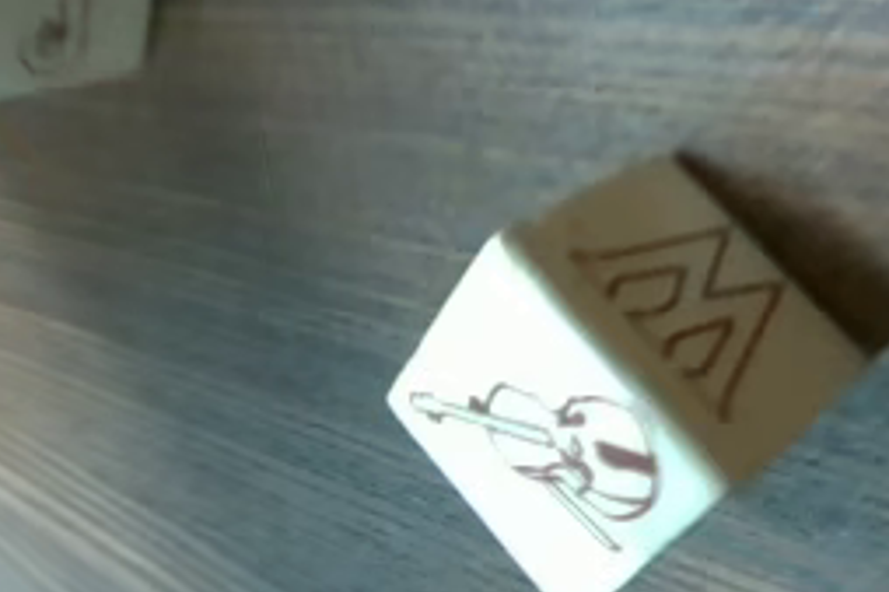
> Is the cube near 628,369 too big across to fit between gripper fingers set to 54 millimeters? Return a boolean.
False
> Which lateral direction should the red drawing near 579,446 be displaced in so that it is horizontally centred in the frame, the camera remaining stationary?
left
